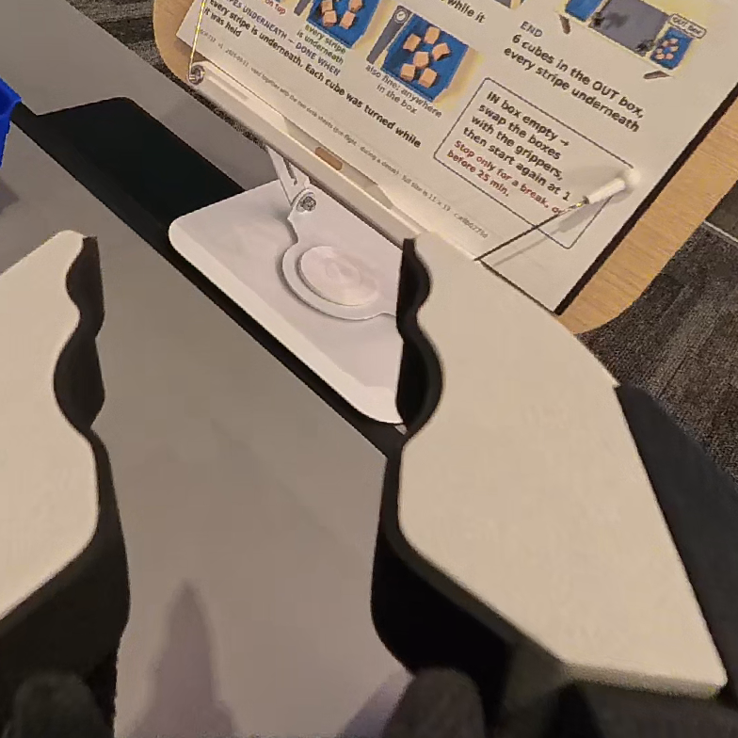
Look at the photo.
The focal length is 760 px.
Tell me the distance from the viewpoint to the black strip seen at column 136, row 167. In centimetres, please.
57.7cm
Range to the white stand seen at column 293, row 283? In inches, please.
21.2in
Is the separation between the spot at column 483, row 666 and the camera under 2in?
no
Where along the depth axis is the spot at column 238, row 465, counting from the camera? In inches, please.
16.9in
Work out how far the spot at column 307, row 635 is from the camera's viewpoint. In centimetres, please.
38.2cm
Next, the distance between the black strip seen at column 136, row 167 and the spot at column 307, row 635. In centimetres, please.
38.4cm
